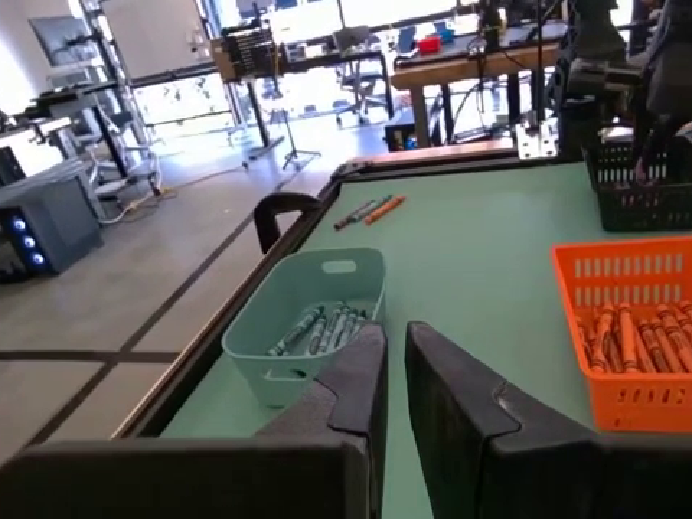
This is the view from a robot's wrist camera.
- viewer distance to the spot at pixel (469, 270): 0.48 m
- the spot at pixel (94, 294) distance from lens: 2.57 m
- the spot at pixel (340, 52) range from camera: 3.47 m
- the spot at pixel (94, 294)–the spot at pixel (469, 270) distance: 2.59 m
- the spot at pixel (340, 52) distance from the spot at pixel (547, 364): 3.53 m
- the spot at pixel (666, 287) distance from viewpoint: 0.36 m
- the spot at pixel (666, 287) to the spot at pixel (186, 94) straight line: 4.61 m
